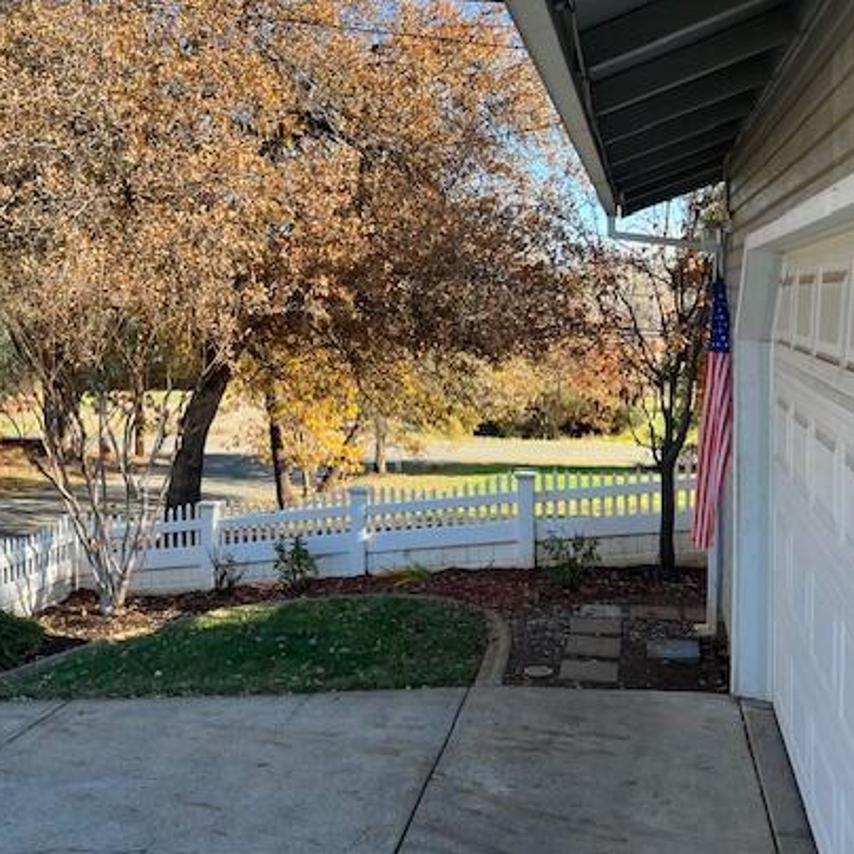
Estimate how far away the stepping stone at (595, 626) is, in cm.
805.9
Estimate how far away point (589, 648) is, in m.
7.469
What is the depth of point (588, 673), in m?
6.887
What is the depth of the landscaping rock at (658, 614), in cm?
837.5
